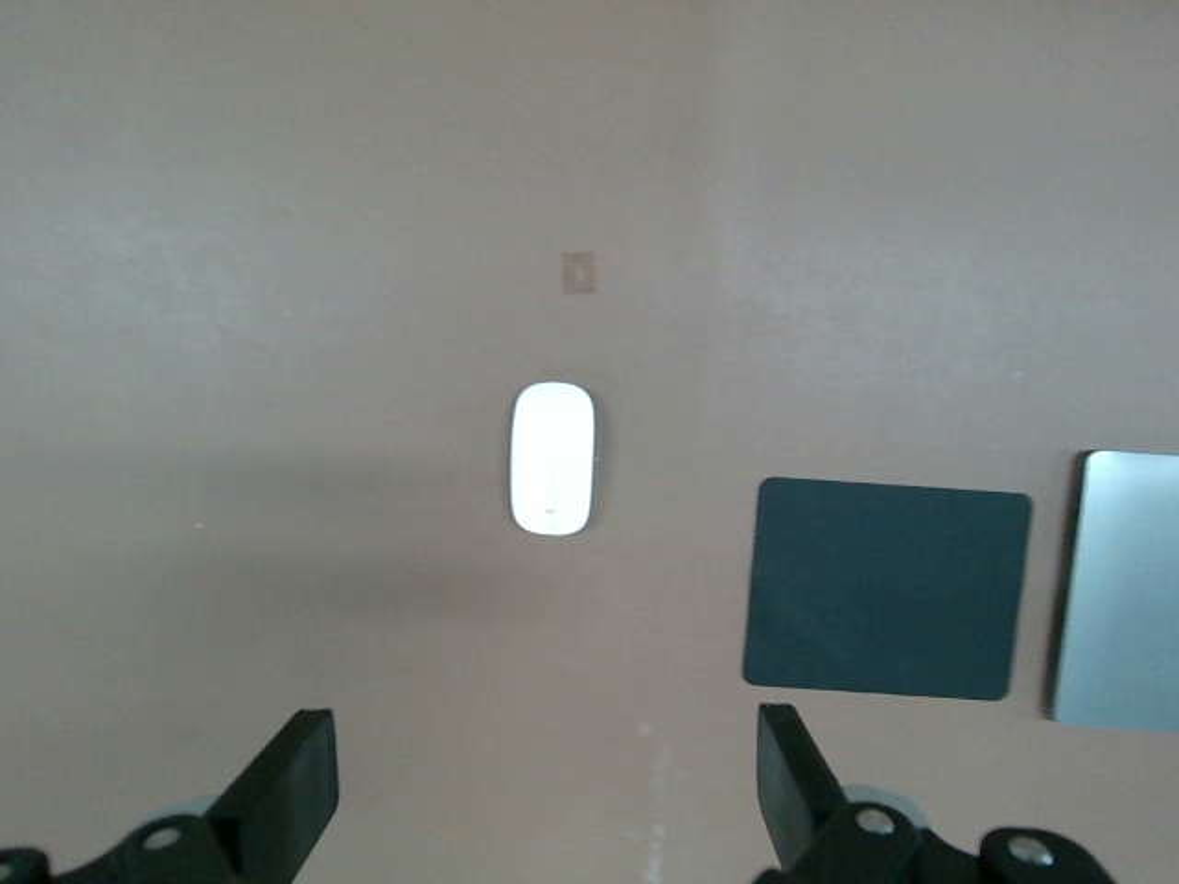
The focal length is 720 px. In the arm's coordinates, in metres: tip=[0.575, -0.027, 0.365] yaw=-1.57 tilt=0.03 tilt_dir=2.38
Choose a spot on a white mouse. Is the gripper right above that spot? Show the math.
White mouse: at (555, 413)
Where the gripper would land: (593, 478)
Offset right in the picture ≈ -0.027 m
Offset up in the picture ≈ 0.049 m
Picture right, in the arm's axes = (cos(yaw), sin(yaw)) = (cos(-1.57), sin(-1.57)) = (0.001, -1.000)
Picture up, in the arm's axes = (-sin(yaw), cos(yaw)) = (1.000, 0.001)
Move = offset right * picture right + offset up * picture up = -0.027 * (0.001, -1.000) + 0.049 * (1.000, 0.001) = (0.049, 0.027) m
Target = tip + move = (0.575, -0.027) + (0.049, 0.027) = (0.624, 0.000) m
Length of the move = sqrt(0.049^2 + 0.027^2) = 0.056 m
Lined up (within 0.02 m)? 0.056 >= 0.02, so no
